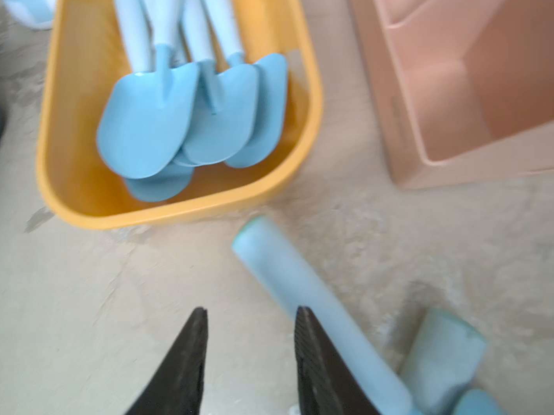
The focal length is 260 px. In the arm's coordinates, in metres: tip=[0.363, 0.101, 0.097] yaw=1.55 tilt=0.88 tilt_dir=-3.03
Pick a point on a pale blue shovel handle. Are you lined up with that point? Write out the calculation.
Pale blue shovel handle: at (285, 271)
Going straight down, the gripper lands at: (272, 316)
Offset right in the picture ~ 0.012 m
Offset up in the picture ~ 0.020 m
Picture right, in the arm's axes = (cos(yaw), sin(yaw)) = (cos(1.55), sin(1.55)) = (0.021, 1.000)
Picture up, in the arm's axes = (-sin(yaw), cos(yaw)) = (-1.000, 0.021)
Move = offset right * picture right + offset up * picture up = 0.012 * (0.021, 1.000) + 0.020 * (-1.000, 0.021) = (-0.020, 0.012) m
Goal = tip + move = (0.363, 0.101) + (-0.020, 0.012) = (0.343, 0.113) m
Length of the move = sqrt((-0.020)**2 + 0.012**2) = 0.023 m
Lined up (within 0.02 m)? 0.023 >= 0.02, so no
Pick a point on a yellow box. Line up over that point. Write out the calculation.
Yellow box: at (54, 108)
Going straight down, the gripper lands at: (272, 316)
Offset right in the picture ~ -0.128 m
Offset up in the picture ~ 0.112 m
Picture right, in the arm's axes = (cos(yaw), sin(yaw)) = (cos(1.55), sin(1.55)) = (0.021, 1.000)
Picture up, in the arm's axes = (-sin(yaw), cos(yaw)) = (-1.000, 0.021)
Move = offset right * picture right + offset up * picture up = -0.128 * (0.021, 1.000) + 0.112 * (-1.000, 0.021) = (-0.115, -0.126) m
Goal = tip + move = (0.363, 0.101) + (-0.115, -0.126) = (0.248, -0.025) m
Length of the move = sqrt((-0.115)**2 + (-0.126)**2) = 0.171 m
Lined up already (within 0.02 m)? 0.171 >= 0.02, so no
